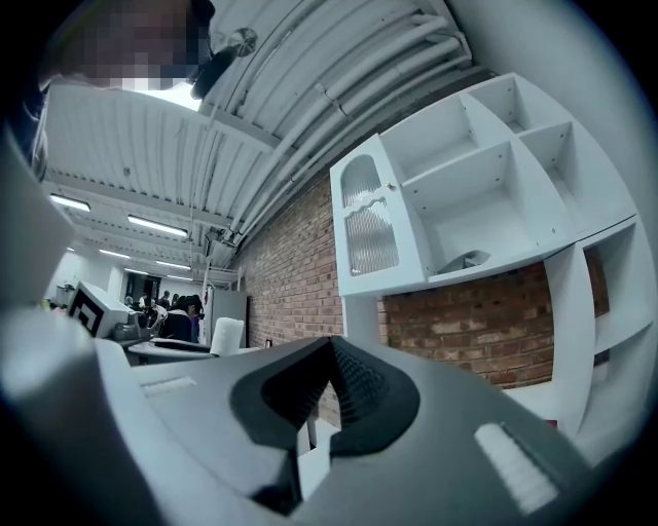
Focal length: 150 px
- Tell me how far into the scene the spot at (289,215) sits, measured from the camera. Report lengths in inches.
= 66.0
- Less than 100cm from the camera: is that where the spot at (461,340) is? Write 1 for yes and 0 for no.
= 1
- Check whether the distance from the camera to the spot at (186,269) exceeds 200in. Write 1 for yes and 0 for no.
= 0
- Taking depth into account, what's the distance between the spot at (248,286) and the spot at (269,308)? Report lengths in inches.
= 39.6
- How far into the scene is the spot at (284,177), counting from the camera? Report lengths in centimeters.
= 141.5
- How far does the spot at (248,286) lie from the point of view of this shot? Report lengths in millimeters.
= 2383
